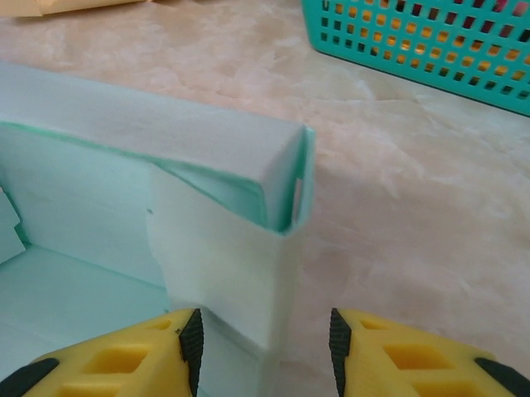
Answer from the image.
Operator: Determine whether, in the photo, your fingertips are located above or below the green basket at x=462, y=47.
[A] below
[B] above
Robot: A
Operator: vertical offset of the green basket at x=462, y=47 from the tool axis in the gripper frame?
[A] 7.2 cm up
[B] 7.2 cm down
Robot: A
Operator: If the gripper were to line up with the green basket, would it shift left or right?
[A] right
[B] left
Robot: A
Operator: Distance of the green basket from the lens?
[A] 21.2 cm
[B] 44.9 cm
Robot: A
